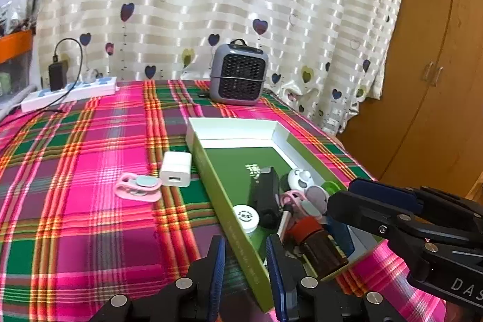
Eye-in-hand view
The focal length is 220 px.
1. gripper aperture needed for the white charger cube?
3.2 cm
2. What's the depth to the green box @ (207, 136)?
29.8 cm
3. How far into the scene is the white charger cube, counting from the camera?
22.6 cm
